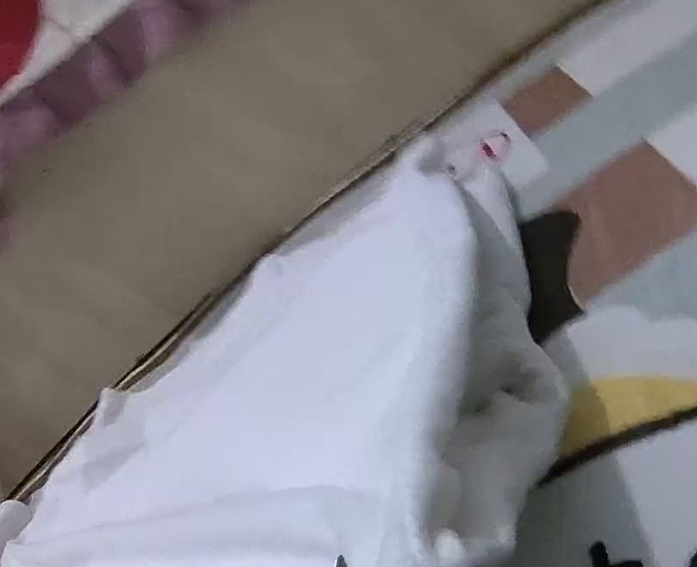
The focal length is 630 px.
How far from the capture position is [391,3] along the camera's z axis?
1.362ft

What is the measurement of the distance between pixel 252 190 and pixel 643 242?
0.33m

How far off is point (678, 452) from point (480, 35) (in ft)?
1.14

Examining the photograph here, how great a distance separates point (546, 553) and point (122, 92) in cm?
41.5

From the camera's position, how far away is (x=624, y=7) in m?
0.37

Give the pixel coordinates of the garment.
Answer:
[310,388]

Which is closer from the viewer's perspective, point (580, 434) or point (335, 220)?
point (580, 434)

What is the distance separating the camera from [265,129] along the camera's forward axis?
466 mm

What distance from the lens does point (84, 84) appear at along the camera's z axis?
42.0 centimetres

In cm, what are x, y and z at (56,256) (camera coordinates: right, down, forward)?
(-25.0, -3.2, 51.4)

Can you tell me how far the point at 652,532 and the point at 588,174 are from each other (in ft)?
0.59

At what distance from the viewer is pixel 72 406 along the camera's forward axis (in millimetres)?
606

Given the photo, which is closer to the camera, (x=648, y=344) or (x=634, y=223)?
(x=648, y=344)

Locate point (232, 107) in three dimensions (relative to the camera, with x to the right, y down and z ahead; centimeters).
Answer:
(-8.4, -13.1, 45.4)

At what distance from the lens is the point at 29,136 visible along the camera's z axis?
1.333 feet

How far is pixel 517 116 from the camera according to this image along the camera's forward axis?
1.207 ft

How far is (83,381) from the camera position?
58.9 cm

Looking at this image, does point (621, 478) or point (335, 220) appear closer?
point (621, 478)
